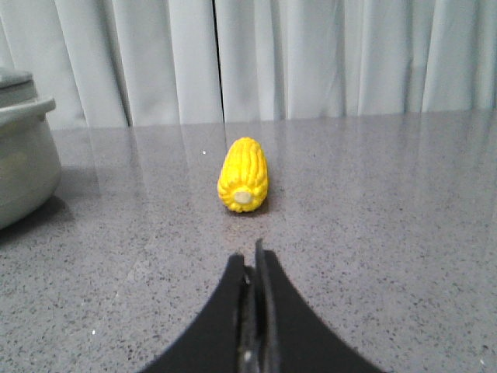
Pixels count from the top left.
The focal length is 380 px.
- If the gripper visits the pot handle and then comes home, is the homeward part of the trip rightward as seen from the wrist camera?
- yes
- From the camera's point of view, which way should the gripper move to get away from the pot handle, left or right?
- right
